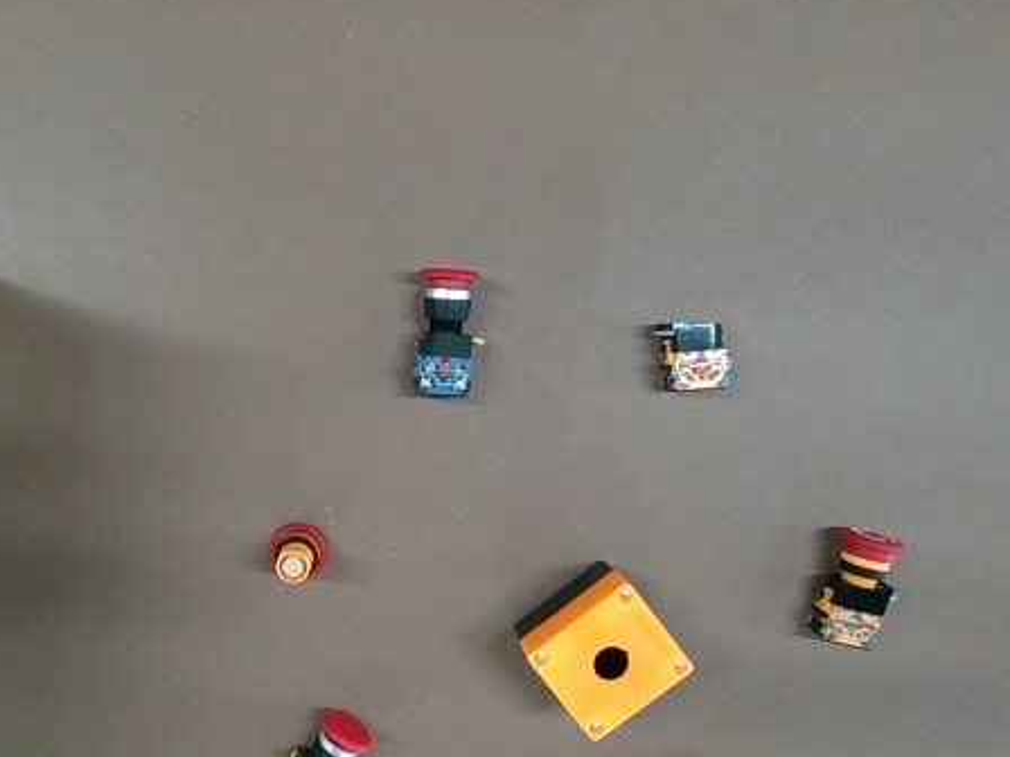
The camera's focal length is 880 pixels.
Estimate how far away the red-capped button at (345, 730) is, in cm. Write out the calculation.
Actual size ≈ 3.6 cm
Opposite edges: (328, 713), (366, 751)
Apparent size = √((366 − 328)² + (751 − 713)²) = 54 px
Depth = focal length × actual size / apparent size = 880 × 3.6 / 54 = 58.7 cm
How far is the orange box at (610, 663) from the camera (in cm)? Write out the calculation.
Actual size ≈ 8.8 cm
Opposite edges: (558, 594), (644, 707)
Apparent size = √((644 − 558)² + (707 − 594)²) = 142 px
Depth = focal length × actual size / apparent size = 880 × 8.8 / 142 = 54.5 cm
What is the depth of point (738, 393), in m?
0.569
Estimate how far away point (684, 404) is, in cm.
57.0
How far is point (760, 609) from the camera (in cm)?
59.3
